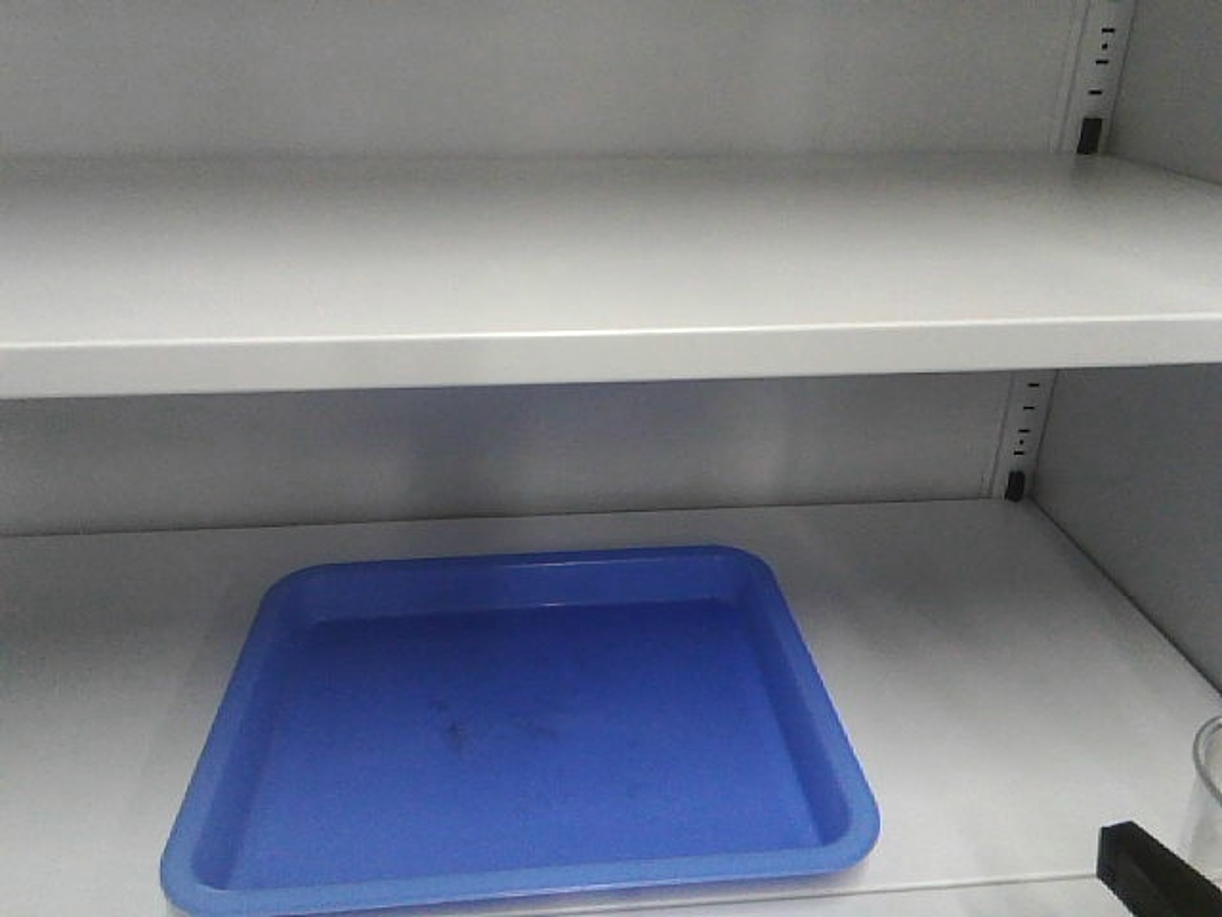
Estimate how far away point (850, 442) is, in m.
0.76
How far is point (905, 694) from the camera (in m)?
0.57
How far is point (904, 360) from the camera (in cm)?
33.6
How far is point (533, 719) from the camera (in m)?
0.55
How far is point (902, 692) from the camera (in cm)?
57.5
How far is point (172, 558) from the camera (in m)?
0.70
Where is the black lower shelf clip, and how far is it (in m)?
(1016, 478), 0.783 m
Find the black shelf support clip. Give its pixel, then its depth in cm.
(1093, 128), 66.1 cm
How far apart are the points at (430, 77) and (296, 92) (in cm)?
8.9
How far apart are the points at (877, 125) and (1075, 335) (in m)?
0.38
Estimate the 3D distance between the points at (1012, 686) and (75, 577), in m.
0.64
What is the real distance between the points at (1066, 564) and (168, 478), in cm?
68.5
